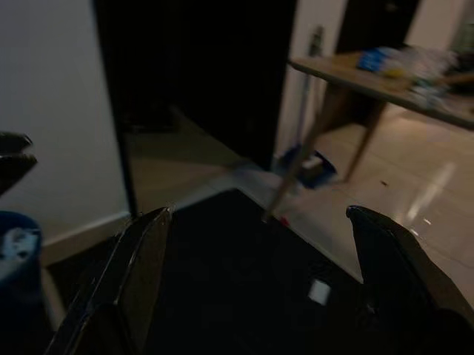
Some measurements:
Measured from the camera, the farther of the blue bin at pixel 18,255 and the white scrap at pixel 319,291 is the white scrap.
The breadth of the white scrap at pixel 319,291 is about 6 cm.
The 3D distance between the blue bin at pixel 18,255 and the white scrap at pixel 319,291 comes to 93 cm.
